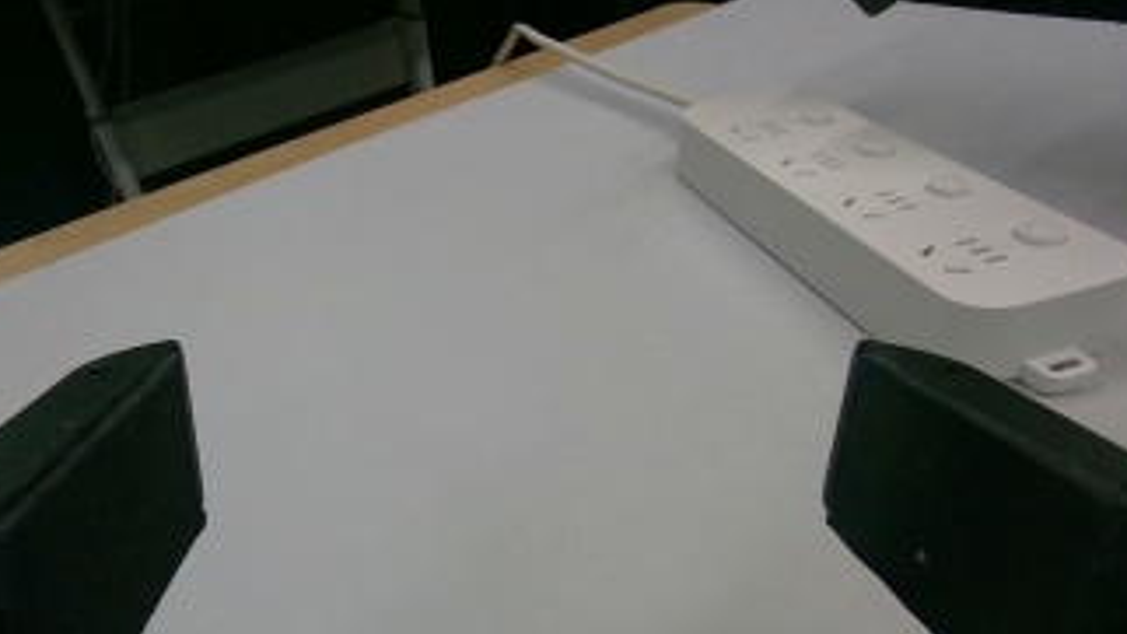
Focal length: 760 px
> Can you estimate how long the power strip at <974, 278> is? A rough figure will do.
19cm.
